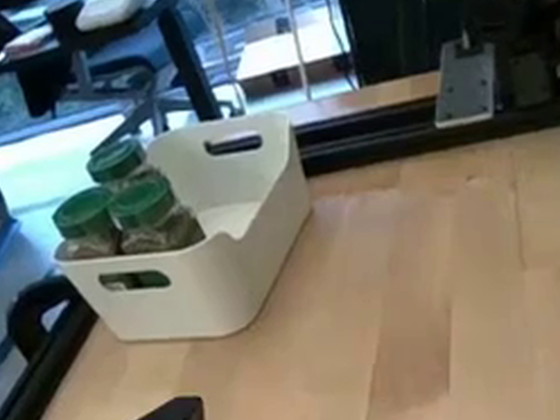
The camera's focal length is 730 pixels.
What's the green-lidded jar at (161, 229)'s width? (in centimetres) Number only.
5
